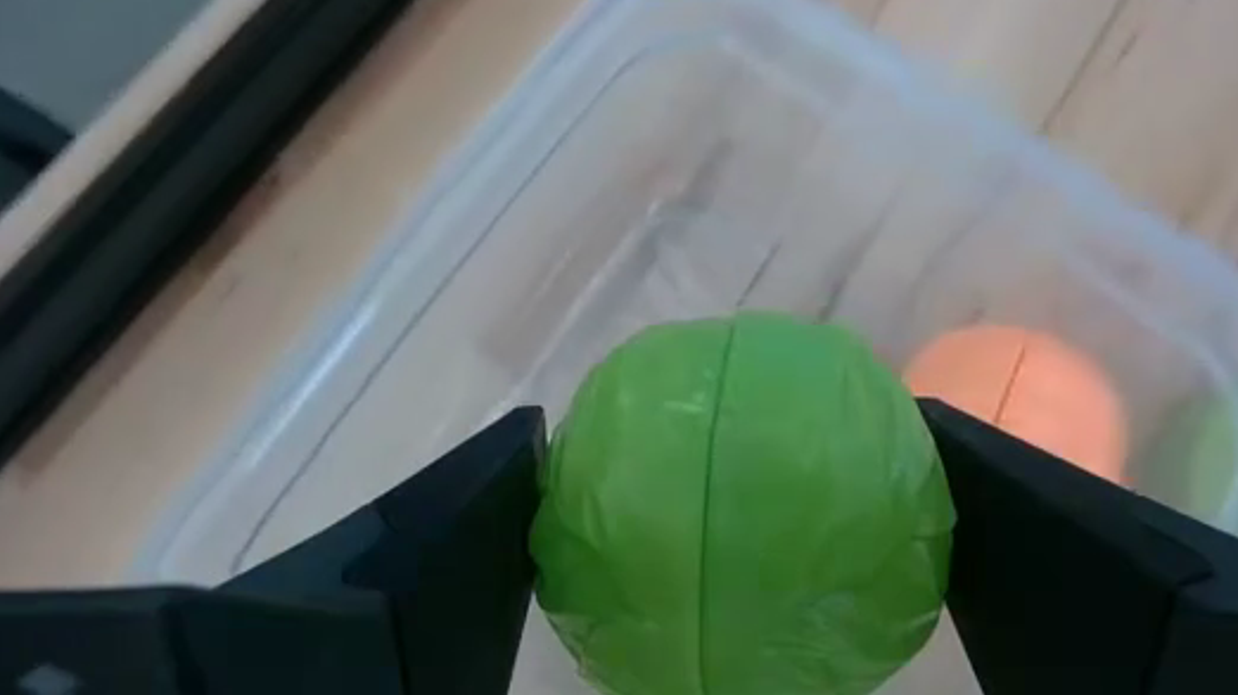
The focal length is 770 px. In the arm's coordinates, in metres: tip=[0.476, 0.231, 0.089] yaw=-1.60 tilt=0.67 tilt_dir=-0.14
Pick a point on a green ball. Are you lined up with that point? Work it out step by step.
Green ball: at (734, 508)
Where the gripper would land if lowered vertically: (723, 438)
Gap right in the image ≈ -0.005 m
Gap up in the image ≈ -0.011 m
Image right, in the arm's axes = (cos(yaw), sin(yaw)) = (cos(-1.60), sin(-1.60)) = (-0.029, -1.000)
Image up, in the arm's axes = (-sin(yaw), cos(yaw)) = (1.000, -0.029)
Move = gap right × image right + gap up × image up = -0.005 × (-0.029, -1.000) + (-0.011) × (1.000, -0.029) = (-0.011, 0.005) m
New position = tip + move = (0.476, 0.231) + (-0.011, 0.005) = (0.465, 0.236) m
Distance to move = √((-0.011)² + 0.005²) = 0.012 m
Lined up (within 0.02 m)? 0.012 < 0.02, so yes
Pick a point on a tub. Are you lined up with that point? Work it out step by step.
Tub: at (480, 321)
Where the gripper would land if lowered vertically: (723, 438)
Gap right in the image ≈ -0.048 m
Gap up in the image ≈ 0.042 m
Image right, in the arm's axes = (cos(yaw), sin(yaw)) = (cos(-1.60), sin(-1.60)) = (-0.029, -1.000)
Image up, in the arm's axes = (-sin(yaw), cos(yaw)) = (1.000, -0.029)
Move = gap right × image right + gap up × image up = -0.048 × (-0.029, -1.000) + 0.042 × (1.000, -0.029) = (0.043, 0.047) m
New position = tip + move = (0.476, 0.231) + (0.043, 0.047) = (0.519, 0.278) m
Distance to move = √(0.043² + 0.047²) = 0.064 m
Lined up (within 0.02 m)? 0.064 ≥ 0.02, so no
